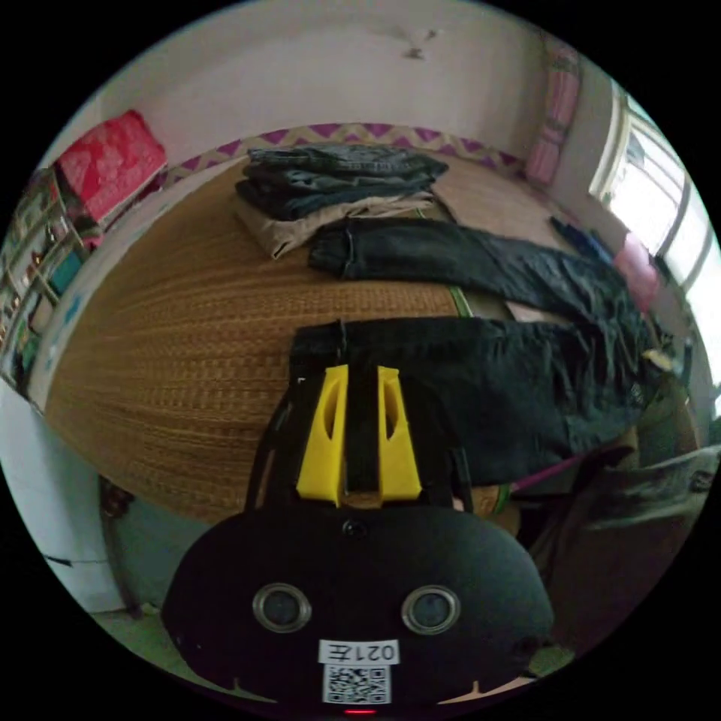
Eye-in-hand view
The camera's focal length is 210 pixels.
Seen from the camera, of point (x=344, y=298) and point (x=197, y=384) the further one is point (x=344, y=298).
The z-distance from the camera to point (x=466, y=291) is 303 millimeters.
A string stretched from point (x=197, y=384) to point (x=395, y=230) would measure 392 millimeters.
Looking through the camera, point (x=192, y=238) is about 379 millimeters away.
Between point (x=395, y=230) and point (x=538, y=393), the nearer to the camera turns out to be point (x=538, y=393).
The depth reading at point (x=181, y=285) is 295 millimeters.
